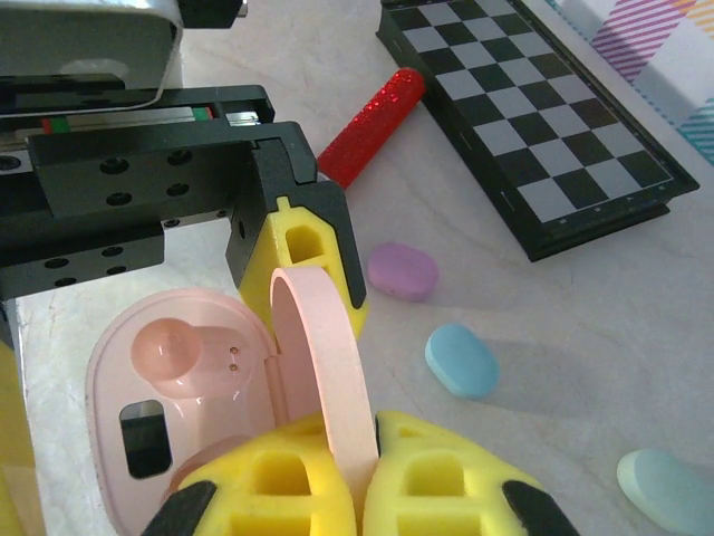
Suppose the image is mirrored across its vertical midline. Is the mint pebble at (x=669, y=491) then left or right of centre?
left

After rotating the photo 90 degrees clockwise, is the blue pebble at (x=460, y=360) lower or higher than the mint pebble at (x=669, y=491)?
higher

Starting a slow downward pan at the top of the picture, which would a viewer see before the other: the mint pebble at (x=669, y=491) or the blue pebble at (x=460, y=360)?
the blue pebble

